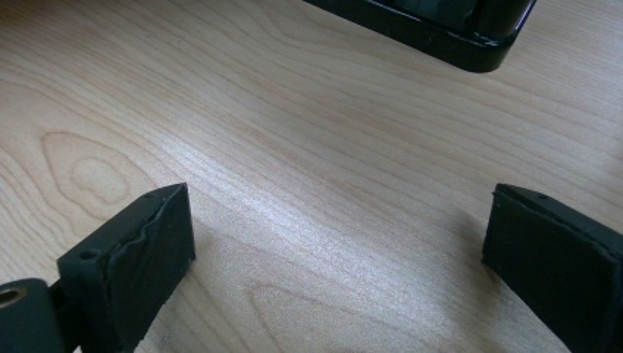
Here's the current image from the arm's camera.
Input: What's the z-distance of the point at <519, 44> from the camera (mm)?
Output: roughly 139 millimetres
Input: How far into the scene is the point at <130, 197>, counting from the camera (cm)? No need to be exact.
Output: roughly 11 centimetres
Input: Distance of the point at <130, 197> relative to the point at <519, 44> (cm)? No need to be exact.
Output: roughly 17 centimetres
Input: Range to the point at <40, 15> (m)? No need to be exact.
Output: roughly 0.15 metres
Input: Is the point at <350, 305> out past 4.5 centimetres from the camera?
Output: yes
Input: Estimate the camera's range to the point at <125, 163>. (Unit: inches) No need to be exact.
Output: roughly 4 inches
